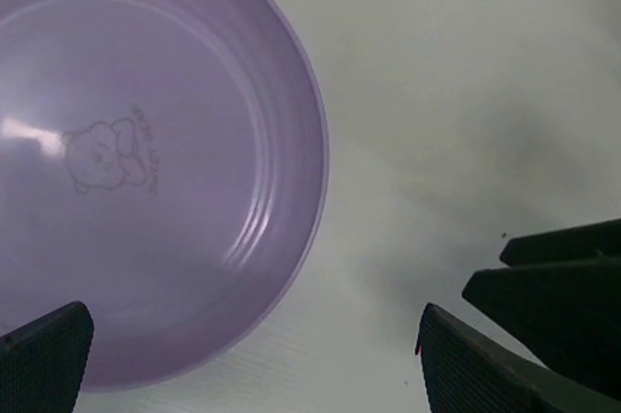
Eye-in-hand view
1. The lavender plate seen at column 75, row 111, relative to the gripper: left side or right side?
left
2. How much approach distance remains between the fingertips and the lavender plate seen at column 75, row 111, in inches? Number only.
4.8
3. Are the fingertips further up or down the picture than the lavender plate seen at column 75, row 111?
down
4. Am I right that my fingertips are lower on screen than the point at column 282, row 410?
no
